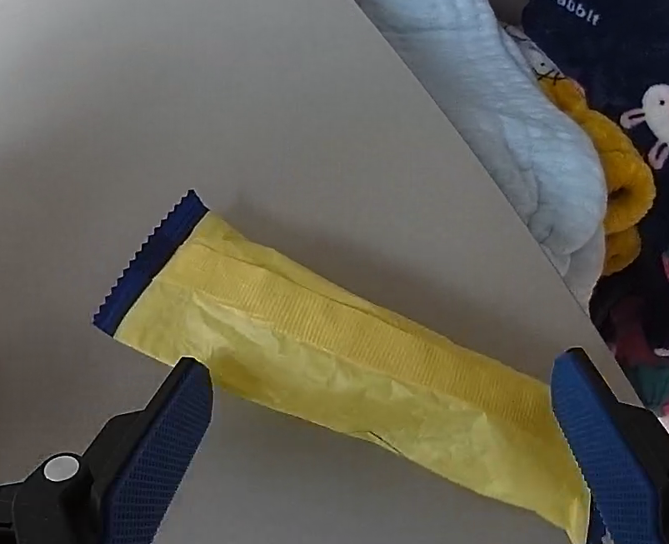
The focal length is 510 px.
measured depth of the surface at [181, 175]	168 millimetres
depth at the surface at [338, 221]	163 millimetres
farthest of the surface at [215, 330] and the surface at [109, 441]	the surface at [215, 330]
